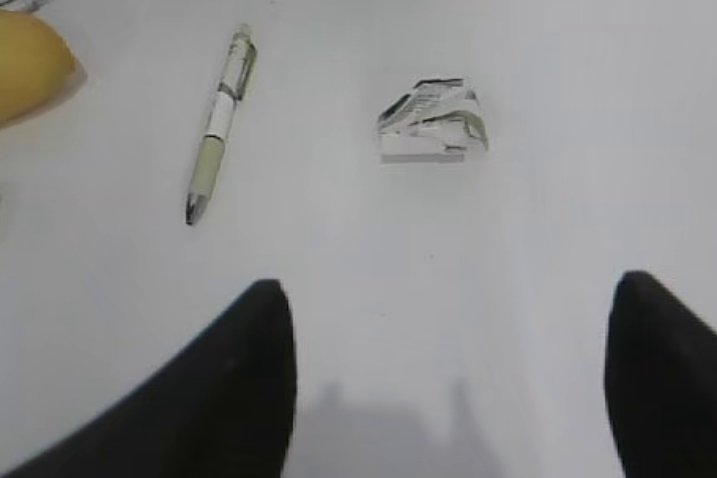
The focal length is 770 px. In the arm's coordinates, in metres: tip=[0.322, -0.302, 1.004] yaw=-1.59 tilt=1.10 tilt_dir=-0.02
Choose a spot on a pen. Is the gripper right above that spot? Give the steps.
Pen: at (241, 57)
Where the gripper would land: below the image
Offset right in the image ~ -0.120 m
Offset up in the image ~ 0.285 m
Image right, in the arm's axes = (cos(yaw), sin(yaw)) = (cos(-1.59), sin(-1.59)) = (-0.019, -1.000)
Image up, in the arm's axes = (-sin(yaw), cos(yaw)) = (1.000, -0.019)
Move = offset right * image right + offset up * image up = -0.120 * (-0.019, -1.000) + 0.285 * (1.000, -0.019) = (0.287, 0.115) m
New position = tip + move = (0.322, -0.302) + (0.287, 0.115) = (0.609, -0.187) m
Distance to move = sqrt(0.287**2 + 0.115**2) = 0.309 m
Lined up (within 0.02 m)? 0.309 >= 0.02, so no
